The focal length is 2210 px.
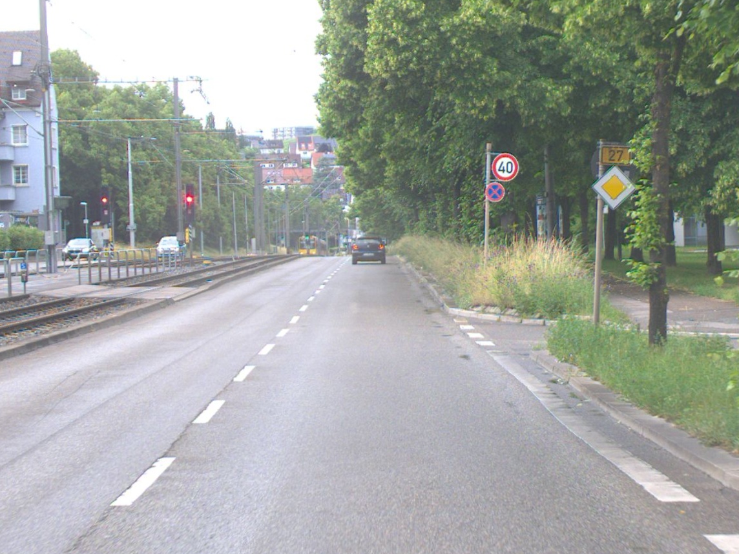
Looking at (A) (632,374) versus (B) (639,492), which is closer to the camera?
(B) (639,492)

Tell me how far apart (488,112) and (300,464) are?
1497 inches

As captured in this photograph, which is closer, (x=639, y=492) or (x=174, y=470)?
(x=639, y=492)

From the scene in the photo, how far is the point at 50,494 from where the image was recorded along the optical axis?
13.0 m

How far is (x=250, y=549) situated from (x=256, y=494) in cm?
225

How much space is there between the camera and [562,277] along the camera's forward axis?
41.2 metres

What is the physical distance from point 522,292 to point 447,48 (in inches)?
346

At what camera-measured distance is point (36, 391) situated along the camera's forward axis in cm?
2154

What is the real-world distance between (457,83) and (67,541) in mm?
44422

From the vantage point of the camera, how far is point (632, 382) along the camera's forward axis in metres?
21.8

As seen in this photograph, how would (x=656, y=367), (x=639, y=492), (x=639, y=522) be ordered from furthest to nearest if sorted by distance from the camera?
(x=656, y=367) > (x=639, y=492) > (x=639, y=522)

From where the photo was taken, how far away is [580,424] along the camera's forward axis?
1878cm

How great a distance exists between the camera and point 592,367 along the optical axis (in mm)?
24645

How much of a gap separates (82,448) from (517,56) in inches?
1411

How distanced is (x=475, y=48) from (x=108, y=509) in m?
38.4

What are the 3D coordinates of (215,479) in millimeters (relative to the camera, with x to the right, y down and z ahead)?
(-981, 1282, 14119)

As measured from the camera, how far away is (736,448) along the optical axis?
1524 centimetres

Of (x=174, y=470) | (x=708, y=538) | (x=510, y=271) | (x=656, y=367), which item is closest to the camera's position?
(x=708, y=538)

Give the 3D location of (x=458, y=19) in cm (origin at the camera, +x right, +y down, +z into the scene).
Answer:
(203, -584, 5041)

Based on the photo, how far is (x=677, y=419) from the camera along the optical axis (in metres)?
18.0

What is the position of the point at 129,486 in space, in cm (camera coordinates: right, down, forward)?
(-145, 126, 1340)

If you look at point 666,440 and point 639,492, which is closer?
point 639,492

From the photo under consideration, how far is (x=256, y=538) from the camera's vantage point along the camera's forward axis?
1107 cm
